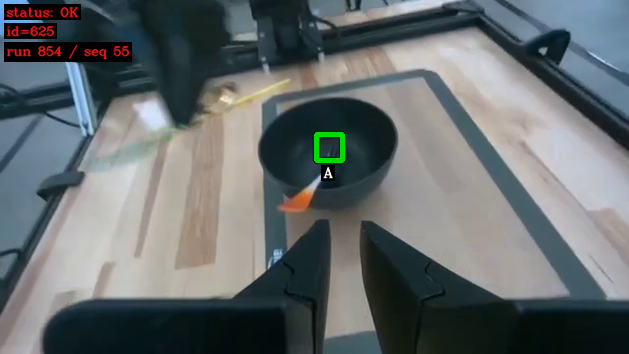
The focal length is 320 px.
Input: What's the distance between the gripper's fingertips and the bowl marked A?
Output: Roughly 294 mm.
